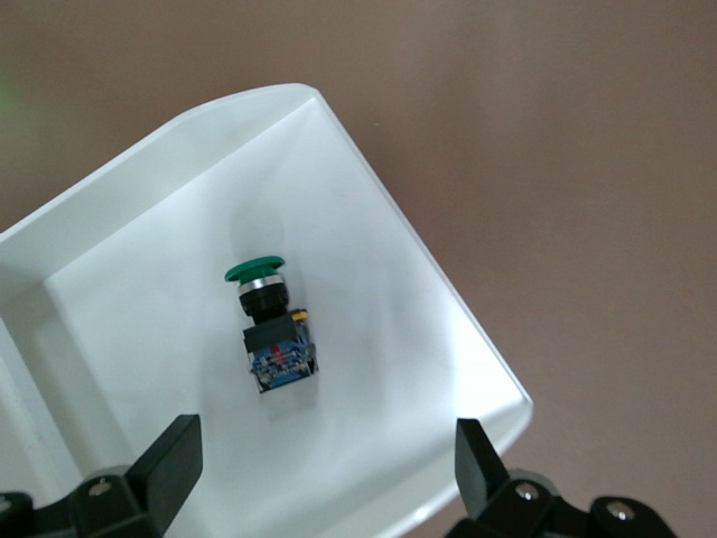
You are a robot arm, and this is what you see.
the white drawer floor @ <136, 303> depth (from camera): 11.7 inches
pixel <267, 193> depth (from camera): 11.7 inches
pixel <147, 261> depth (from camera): 11.8 inches
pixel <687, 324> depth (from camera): 12.4 inches
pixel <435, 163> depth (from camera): 14.3 inches
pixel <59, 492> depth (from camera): 8.5 inches
